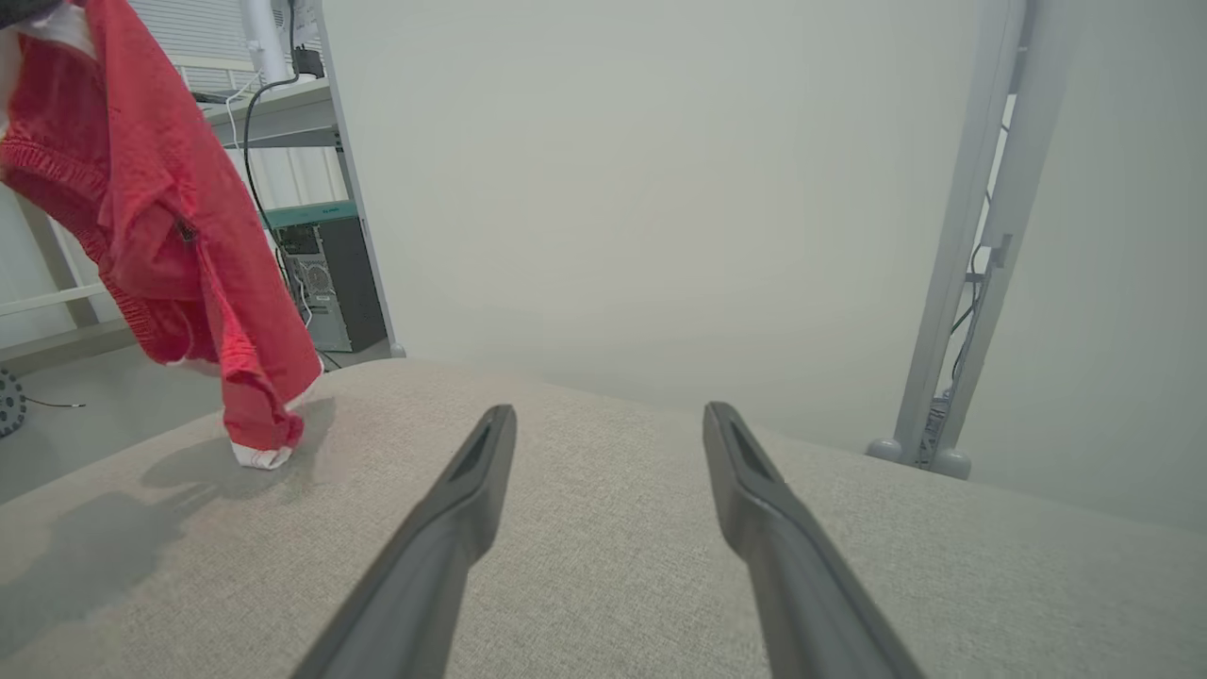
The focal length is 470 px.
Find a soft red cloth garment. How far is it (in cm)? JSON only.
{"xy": [115, 158], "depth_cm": 24.1}
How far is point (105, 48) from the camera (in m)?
0.235
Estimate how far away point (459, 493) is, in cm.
8.0
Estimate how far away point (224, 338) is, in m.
0.284
